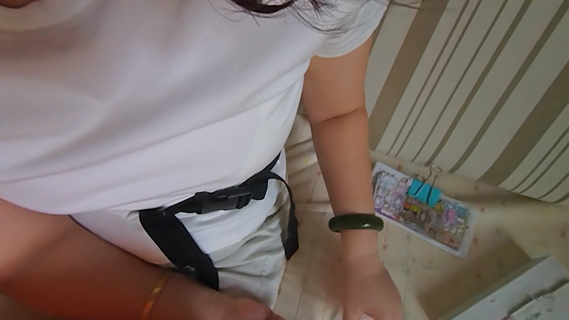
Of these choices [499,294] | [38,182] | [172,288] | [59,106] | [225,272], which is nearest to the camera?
[59,106]

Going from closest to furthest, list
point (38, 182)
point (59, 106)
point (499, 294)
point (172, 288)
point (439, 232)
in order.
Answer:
point (59, 106), point (38, 182), point (172, 288), point (499, 294), point (439, 232)

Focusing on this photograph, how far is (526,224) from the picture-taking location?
1.432 ft

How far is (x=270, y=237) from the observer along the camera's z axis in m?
0.364

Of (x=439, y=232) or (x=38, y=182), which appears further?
(x=439, y=232)

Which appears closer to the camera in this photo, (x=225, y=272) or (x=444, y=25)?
(x=225, y=272)

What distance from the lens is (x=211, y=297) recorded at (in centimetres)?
28.9

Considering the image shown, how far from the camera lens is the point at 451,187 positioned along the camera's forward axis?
48.8 centimetres

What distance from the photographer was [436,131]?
17.29 inches

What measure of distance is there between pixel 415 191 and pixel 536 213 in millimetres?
223

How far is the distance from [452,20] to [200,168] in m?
0.411

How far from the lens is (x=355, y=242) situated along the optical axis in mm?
309

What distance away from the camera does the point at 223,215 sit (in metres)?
0.283

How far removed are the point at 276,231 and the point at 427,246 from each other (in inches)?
10.46

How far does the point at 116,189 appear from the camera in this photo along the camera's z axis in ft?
0.624

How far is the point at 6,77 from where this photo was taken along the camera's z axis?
12.3 centimetres

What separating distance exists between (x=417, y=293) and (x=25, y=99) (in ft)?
1.638

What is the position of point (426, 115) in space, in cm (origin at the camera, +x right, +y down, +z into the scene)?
(24.4, -7.7, 41.3)

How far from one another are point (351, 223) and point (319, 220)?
0.127 m

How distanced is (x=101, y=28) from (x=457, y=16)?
0.436m

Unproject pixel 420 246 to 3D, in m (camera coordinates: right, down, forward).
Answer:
(0.236, 0.151, 0.418)

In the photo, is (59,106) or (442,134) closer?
(59,106)

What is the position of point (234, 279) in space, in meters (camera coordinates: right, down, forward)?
(-0.067, 0.159, 0.320)
